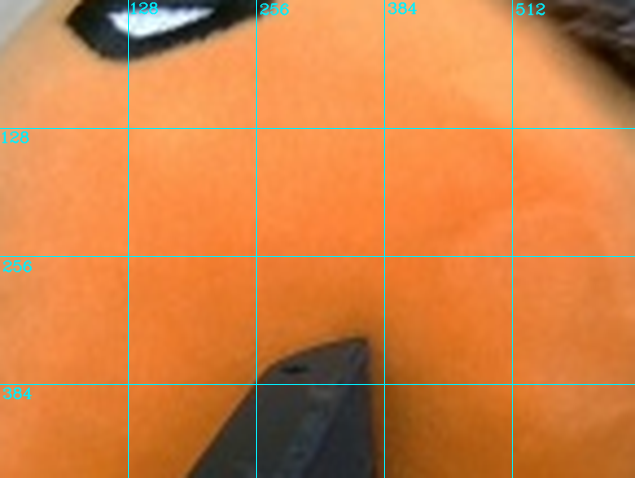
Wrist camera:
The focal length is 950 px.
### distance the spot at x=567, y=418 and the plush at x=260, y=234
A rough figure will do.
4 cm

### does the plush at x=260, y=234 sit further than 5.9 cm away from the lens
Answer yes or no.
yes

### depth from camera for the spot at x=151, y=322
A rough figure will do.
11 cm

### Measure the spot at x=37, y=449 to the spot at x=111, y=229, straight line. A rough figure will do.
3 cm

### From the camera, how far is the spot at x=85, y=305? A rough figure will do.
12 cm

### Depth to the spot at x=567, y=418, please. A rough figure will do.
11 cm

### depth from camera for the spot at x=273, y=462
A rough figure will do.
7 cm

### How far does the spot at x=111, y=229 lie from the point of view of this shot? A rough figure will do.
12 cm

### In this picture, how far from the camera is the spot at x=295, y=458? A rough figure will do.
7 cm

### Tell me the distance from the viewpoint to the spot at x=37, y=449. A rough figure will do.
10 cm

